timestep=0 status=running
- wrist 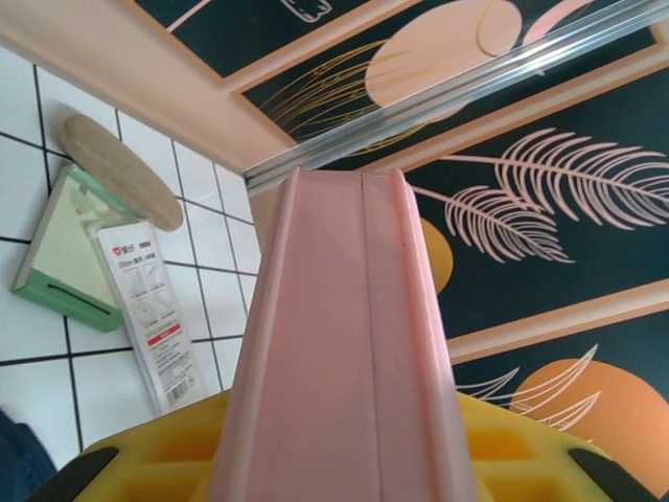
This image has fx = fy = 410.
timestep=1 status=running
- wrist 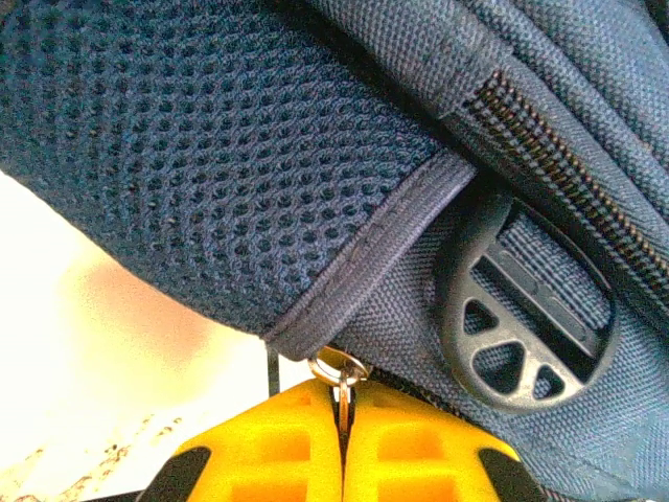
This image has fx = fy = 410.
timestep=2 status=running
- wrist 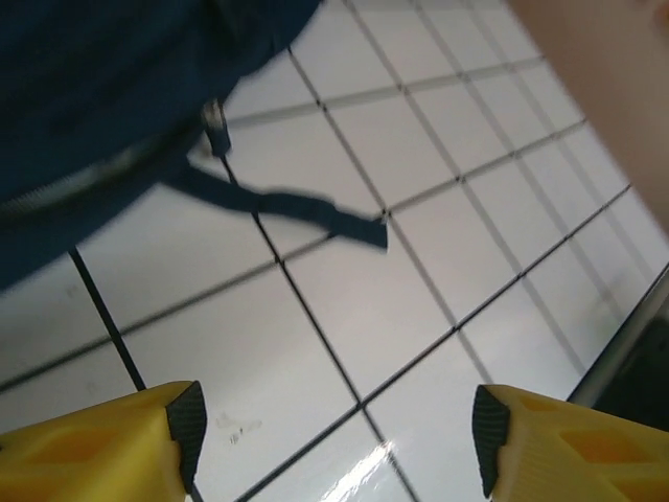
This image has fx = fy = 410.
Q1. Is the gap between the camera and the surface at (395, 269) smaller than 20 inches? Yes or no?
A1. Yes.

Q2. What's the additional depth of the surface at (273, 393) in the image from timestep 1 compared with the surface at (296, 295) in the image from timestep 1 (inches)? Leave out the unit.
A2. 2.4

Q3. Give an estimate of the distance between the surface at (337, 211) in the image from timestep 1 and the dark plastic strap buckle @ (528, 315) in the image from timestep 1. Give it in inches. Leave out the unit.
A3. 1.6

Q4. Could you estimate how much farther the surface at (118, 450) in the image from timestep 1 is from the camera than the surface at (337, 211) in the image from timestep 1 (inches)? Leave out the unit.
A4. 1.5

